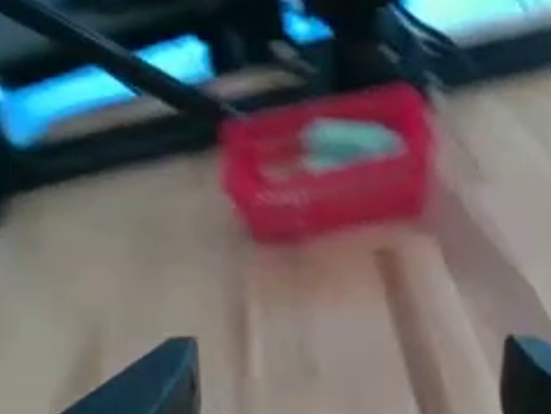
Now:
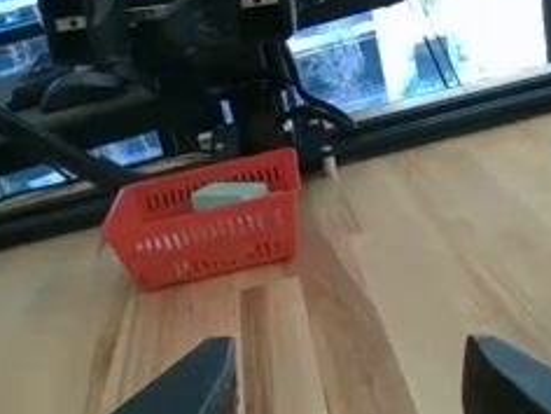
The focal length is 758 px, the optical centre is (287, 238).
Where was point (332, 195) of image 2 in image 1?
[446, 135]
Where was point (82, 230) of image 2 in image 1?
[163, 157]
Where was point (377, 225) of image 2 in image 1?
[505, 177]
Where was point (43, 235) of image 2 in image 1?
[127, 164]
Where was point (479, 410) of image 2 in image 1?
on the gripper
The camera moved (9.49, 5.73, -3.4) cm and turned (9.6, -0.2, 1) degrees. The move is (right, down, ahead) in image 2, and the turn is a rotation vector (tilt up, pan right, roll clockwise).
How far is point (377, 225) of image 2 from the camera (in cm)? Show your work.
Same point in image 1: (505, 177)
Lens distortion: small
Corrected for the turn = (505, 177) rotated by (-9.6, 0.2, -1) degrees = (508, 300)
Shift in x = 508 − 377 = 131 px
Pixels from centre = 508 − 287 = 221 px
Depth = (focal length × move right − pixels from centre × move ahead) ÷ shift = (758 × 9.49 − 221 × (-3.4)) ÷ 131 = (7193.42 − (-751.4)) ÷ 131 = 7944.82 ÷ 131 = 60.6 cm
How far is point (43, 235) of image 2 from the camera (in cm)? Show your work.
Same point in image 1: (127, 164)
Lens distortion: small
Corrected for the turn = (127, 164) rotated by (-9.6, 0.2, -1) degrees = (130, 294)
Shift in x = 130 − 43 = 87 px
Pixels from centre = 130 − 287 = -157 px
Depth = (focal length × move right − pixels from centre × move ahead) ÷ shift = (758 × 9.49 − (-157) × (-3.4)) ÷ 87 = (7193.42 − 533.8) ÷ 87 = 6659.62 ÷ 87 = 76.5 cm
